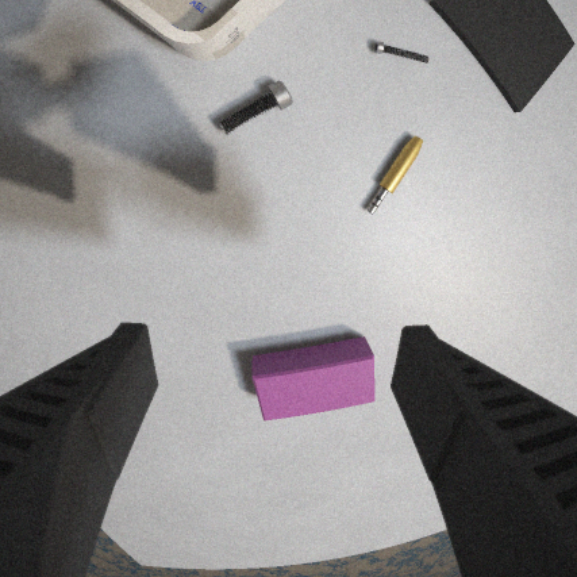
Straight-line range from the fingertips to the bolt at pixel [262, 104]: 11 centimetres.
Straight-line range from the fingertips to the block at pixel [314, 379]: 9 centimetres.
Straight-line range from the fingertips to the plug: 11 centimetres.
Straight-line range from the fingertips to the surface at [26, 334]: 19 centimetres.
